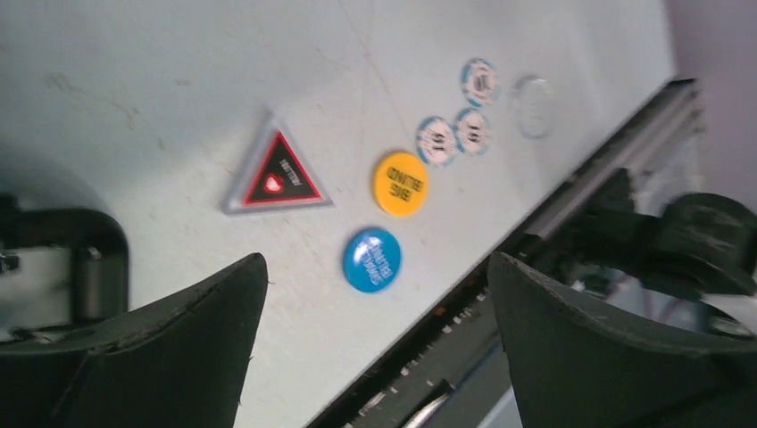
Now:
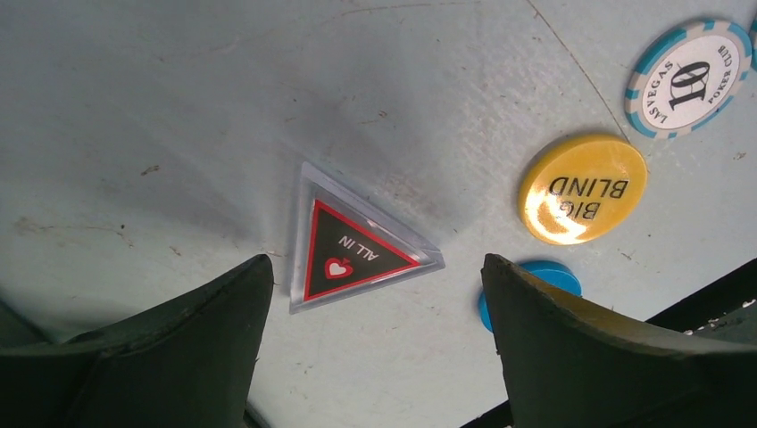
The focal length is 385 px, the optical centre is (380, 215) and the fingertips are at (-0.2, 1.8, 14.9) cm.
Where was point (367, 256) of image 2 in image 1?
[295, 181]
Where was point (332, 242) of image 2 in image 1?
[278, 163]
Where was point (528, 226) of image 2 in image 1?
[377, 195]
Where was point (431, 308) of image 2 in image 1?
[313, 254]
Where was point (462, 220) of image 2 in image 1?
[343, 183]
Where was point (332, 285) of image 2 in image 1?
[265, 197]
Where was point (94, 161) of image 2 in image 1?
[150, 62]
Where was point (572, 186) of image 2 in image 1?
[398, 176]
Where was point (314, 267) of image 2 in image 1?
[259, 180]
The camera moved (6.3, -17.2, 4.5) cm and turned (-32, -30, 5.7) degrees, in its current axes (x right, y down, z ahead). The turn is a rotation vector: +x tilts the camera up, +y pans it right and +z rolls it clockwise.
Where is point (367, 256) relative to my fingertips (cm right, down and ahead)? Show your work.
Same point in image 1: (295, 181)
Lens distortion: small
Corrected for the turn = (295, 181) rotated by (32, 30, -5.7) degrees = (495, -85)
Disparity in y = -85 - 256 = -341 px
Pixels from centre = -85 - 215 = -300 px
Depth = (focal length × move down - pixels from centre × move ahead) / disparity = (385 × (-17.2) - (-300) × 4.5) / (-341) = (-6622 - (-1350)) / (-341) = -5272 / (-341) = 15.5 cm
Right of the camera = (x - centre x) × depth / focal length = (367 - 380) × 15.5 / 385 = -0.5 cm
Down from the camera = (y - centre y) × depth / focal length = (256 - 215) × 15.5 / 385 = 1.7 cm
Offset = (right, down, depth) - fingertips = (-0.5, 1.7, 15.5) - (-0.2, 1.8, 14.9) = (-0.3, -0.1, 0.6) cm
Would the fingertips close on that exact spot? yes
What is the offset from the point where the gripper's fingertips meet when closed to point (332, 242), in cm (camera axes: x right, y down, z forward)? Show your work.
Same point in image 1: (278, 163)
Lens distortion: small
Corrected for the turn = (278, 163) rotated by (32, 30, -5.7) degrees = (471, -106)
Disparity in y = -106 - 242 = -348 px
Pixels from centre = -106 - 215 = -321 px
Depth = (focal length × move down - pixels from centre × move ahead) / disparity = (385 × (-17.2) - (-321) × 4.5) / (-348) = (-6622 - (-1444.5)) / (-348) = -5177.5 / (-348) = 14.9 cm
Right of the camera = (x - centre x) × depth / focal length = (332 - 380) × 14.9 / 385 = -1.9 cm
Down from the camera = (y - centre y) × depth / focal length = (242 - 215) × 14.9 / 385 = 1.0 cm
Offset = (right, down, depth) - fingertips = (-1.9, 1.0, 14.9) - (-0.2, 1.8, 14.9) = (-1.7, -0.8, 0.0) cm
Would the fingertips close on that exact spot? maybe
